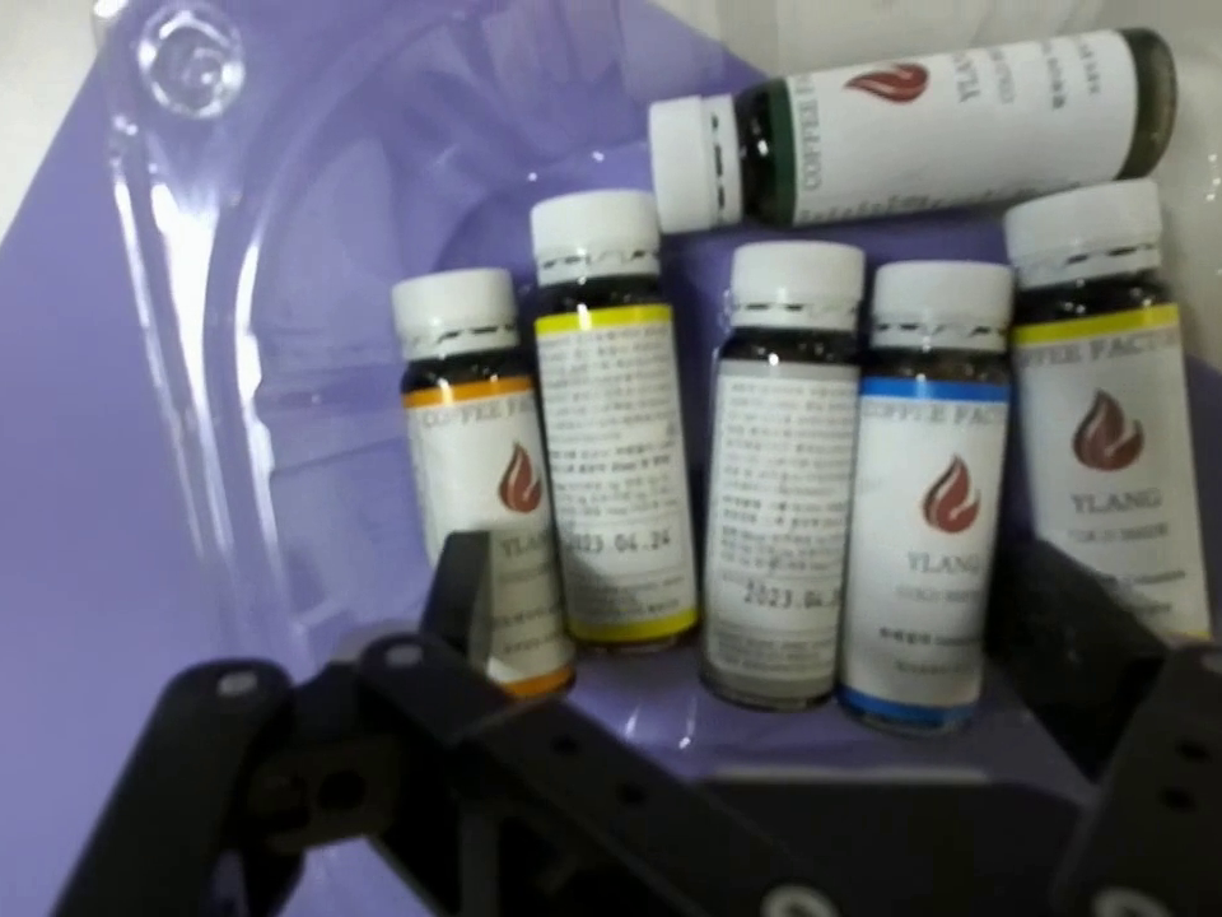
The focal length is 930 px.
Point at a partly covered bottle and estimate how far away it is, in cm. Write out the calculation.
Position in the image: (1010, 122)
Edges: (654, 172), (1175, 98)
Size in the image = √((1175 − 654)² + (172 − 98)²) = 526 px
Real size ≈ 8.0 cm
Distance from the camera = focal length × real size ÷ size in the image = 930 × 8.0 ÷ 526 = 14.1 cm
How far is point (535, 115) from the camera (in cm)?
17.7
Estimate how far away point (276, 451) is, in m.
0.193
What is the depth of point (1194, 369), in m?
0.169
